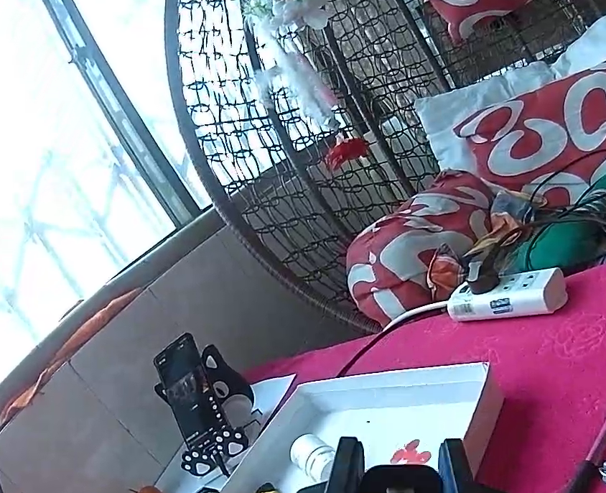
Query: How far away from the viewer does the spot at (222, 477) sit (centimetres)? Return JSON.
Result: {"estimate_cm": 49.4}
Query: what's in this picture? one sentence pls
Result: A tilted view of a pink-covered table by a bright window, with a shallow white box, a phone on a stand and a power strip on it, and a hanging wicker-style chair with red and white cushions behind.
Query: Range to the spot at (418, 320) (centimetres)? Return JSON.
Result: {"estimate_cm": 53.2}
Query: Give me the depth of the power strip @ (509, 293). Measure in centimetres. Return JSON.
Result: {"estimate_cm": 39.6}
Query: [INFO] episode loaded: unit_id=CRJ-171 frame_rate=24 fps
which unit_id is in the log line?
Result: CRJ-171
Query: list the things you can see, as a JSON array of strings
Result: ["window", "woven hanging chair", "red and white cushions", "artificial flowers", "power strip", "cables", "phone on a black stand", "shallow white box", "small white bottle", "red flower-like shape", "pink tablecloth", "black gripper jaws"]
